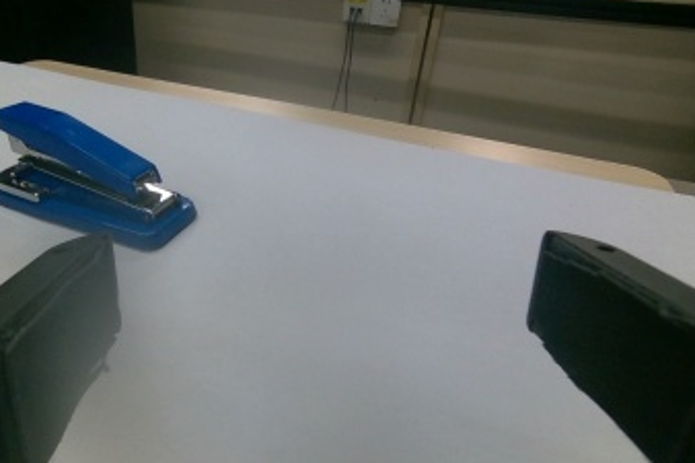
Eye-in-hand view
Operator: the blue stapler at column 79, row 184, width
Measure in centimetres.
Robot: 5.7cm.
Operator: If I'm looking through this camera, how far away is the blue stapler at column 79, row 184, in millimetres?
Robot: 270mm.
